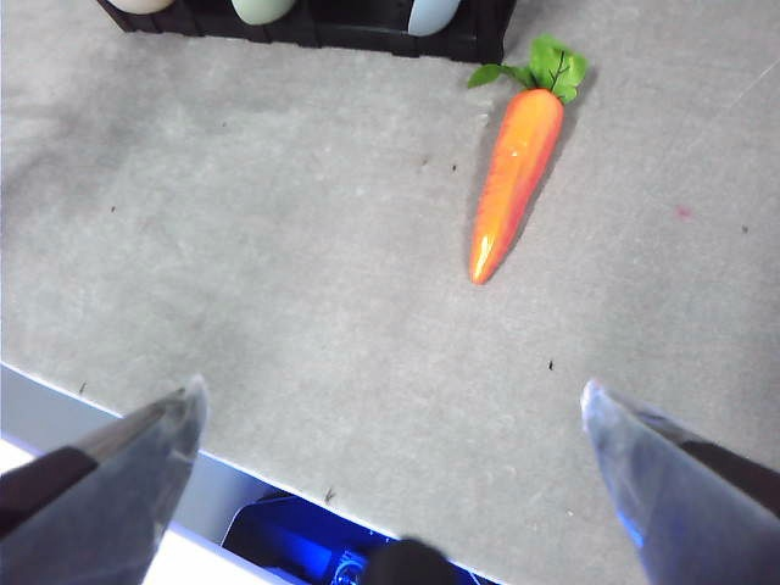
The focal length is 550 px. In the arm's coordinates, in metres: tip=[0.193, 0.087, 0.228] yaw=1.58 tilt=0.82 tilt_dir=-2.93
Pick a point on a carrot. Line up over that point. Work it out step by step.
Carrot: at (553, 73)
Going straight down, the gripper lands at: (474, 485)
Gap right in the image ≈ 0.073 m
Gap up in the image ≈ 0.271 m
Image right, in the arm's axes = (cos(yaw), sin(yaw)) = (cos(1.58), sin(1.58)) = (-0.009, 1.000)
Image up, in the arm's axes = (-sin(yaw), cos(yaw)) = (-1.000, -0.009)
Move = gap right × image right + gap up × image up = 0.073 × (-0.009, 1.000) + 0.271 × (-1.000, -0.009) = (-0.272, 0.071) m
New position = tip + move = (0.193, 0.087) + (-0.272, 0.071) = (-0.079, 0.158) m
Distance to move = √((-0.272)² + 0.071²) = 0.281 m
Lined up before moving (within 0.02 m)? 0.281 ≥ 0.02, so no
